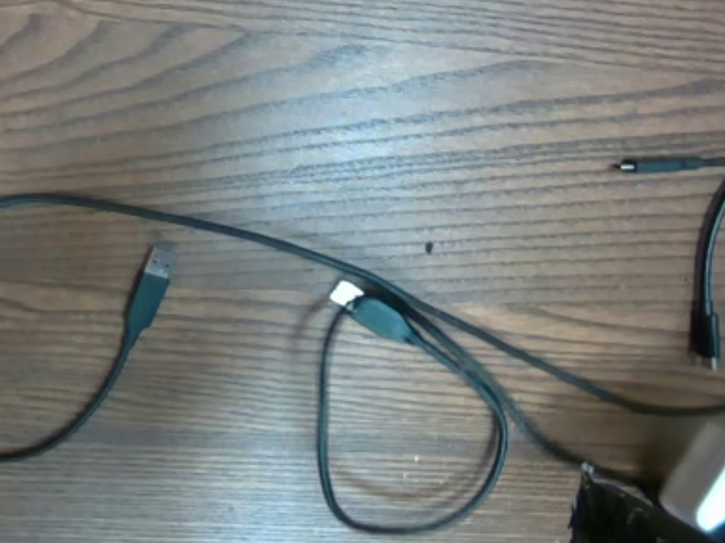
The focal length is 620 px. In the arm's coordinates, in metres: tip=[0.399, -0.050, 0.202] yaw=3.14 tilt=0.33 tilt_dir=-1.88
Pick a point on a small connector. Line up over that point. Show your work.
Small connector: pixel (371, 311)
Going straight down, the gripper lands at: (239, 298)
Error right in the image: about 0.065 m
Error up in the image: about -0.006 m
Image right, in the arm's axes = (cos(yaw), sin(yaw)) = (cos(3.14), sin(3.14)) = (-1.000, 0.002)
Image up, in the arm's axes = (-sin(yaw), cos(yaw)) = (-0.002, -1.000)
Move = error right * image right + error up * image up = 0.065 * (-1.000, 0.002) + (-0.006) * (-0.002, -1.000) = (-0.065, 0.006) m
Target = tip + move = (0.399, -0.050) + (-0.065, 0.006) = (0.334, -0.044) m
Distance to move = sqrt((-0.065)^2 + 0.006^2) = 0.065 m
Already lined up (within 0.02 m)? 0.065 >= 0.02, so no
